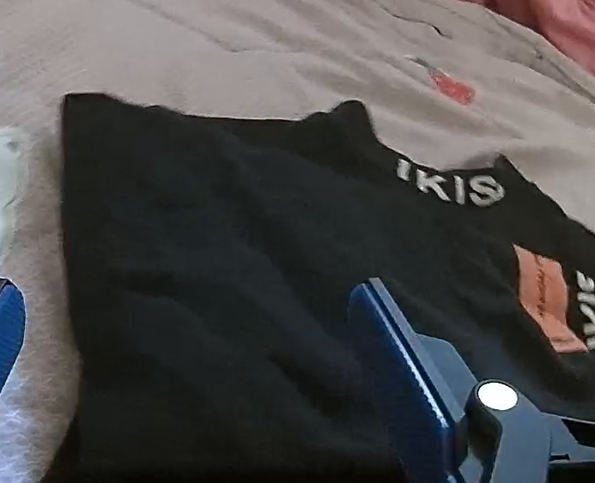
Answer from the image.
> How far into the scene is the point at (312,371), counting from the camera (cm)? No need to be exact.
16 cm
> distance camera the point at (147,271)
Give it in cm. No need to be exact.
16 cm
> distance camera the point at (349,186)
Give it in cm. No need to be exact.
24 cm
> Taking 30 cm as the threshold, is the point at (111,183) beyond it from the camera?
no
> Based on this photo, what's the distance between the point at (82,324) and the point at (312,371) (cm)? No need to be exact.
7 cm
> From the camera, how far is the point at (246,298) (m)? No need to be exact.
0.17 m
